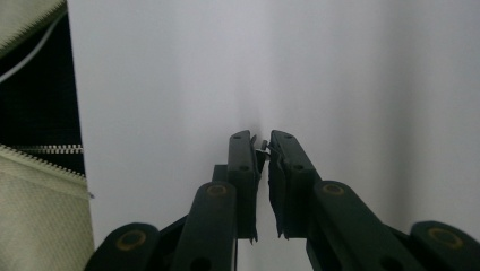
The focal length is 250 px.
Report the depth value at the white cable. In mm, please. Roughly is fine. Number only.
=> 147
